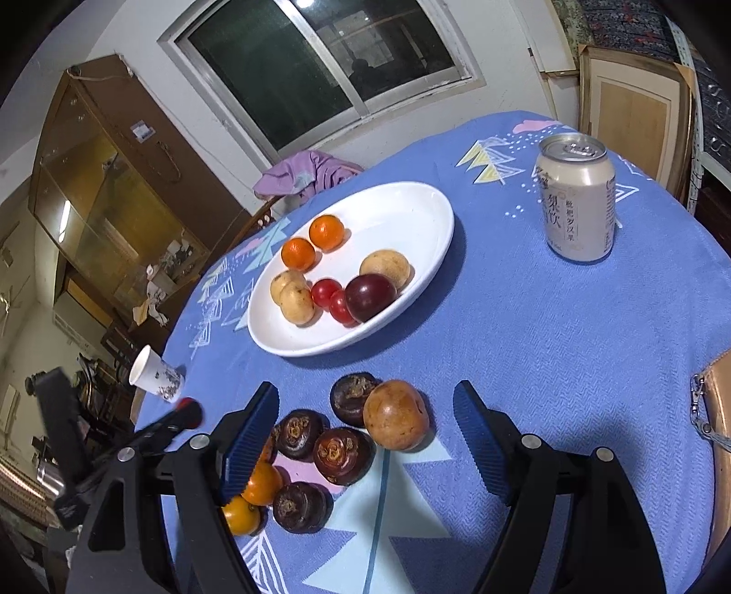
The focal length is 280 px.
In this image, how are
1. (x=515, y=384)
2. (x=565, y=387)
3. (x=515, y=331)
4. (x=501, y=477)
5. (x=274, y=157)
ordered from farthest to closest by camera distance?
(x=274, y=157), (x=515, y=331), (x=515, y=384), (x=565, y=387), (x=501, y=477)

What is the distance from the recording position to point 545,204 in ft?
0.56

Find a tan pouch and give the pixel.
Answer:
(718,411)

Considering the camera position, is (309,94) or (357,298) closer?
(357,298)

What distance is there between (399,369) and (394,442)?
7.1 centimetres

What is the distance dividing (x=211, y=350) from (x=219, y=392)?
10.8 cm

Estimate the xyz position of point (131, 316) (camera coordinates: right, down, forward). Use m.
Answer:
(-1.677, 0.034, 1.478)

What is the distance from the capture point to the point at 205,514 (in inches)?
1.76

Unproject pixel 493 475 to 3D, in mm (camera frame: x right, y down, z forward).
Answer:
(39, 51, 70)

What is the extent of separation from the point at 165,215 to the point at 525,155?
1292mm

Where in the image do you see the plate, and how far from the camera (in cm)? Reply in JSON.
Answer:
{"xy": [410, 210], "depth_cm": 32.0}

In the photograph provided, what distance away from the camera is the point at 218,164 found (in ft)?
3.89

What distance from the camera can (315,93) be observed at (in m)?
1.06

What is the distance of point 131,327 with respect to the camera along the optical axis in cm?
140.0

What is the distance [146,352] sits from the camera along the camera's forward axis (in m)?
0.35

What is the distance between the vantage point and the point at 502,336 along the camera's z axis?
0.602 feet

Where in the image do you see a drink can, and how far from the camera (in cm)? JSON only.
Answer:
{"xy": [576, 198], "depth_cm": 13.7}

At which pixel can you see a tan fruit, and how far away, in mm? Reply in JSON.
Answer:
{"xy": [395, 414], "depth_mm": 150}

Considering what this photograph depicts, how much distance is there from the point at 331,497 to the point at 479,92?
141.1 cm

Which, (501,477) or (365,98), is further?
(365,98)

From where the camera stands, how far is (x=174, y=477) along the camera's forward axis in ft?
0.17
